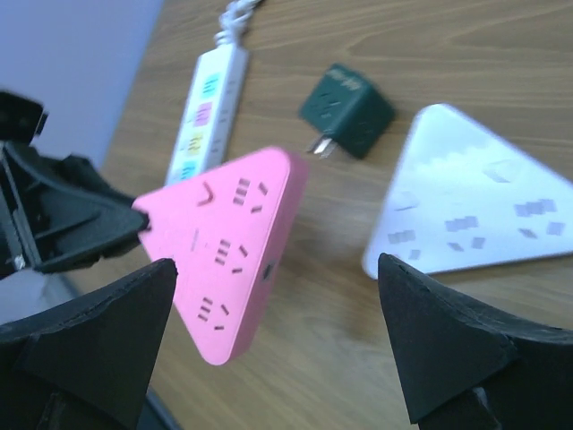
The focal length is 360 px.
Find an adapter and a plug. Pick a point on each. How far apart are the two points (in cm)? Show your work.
Adapter: pixel (221, 223), depth: about 23.3 cm
Plug: pixel (345, 107), depth: about 29.1 cm
Difference in the image plane: about 13.0 cm
Depth difference = 29.1 - 23.3 = 5.8 cm
Distance = sqrt(difference in the image plane^2 + depth difference^2) = sqrt(13.0^2 + 5.8^2) = 14.2 cm
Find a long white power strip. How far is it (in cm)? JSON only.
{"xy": [219, 73], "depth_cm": 47.4}
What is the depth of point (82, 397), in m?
0.082
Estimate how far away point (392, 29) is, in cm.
34.9
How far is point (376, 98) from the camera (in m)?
0.292
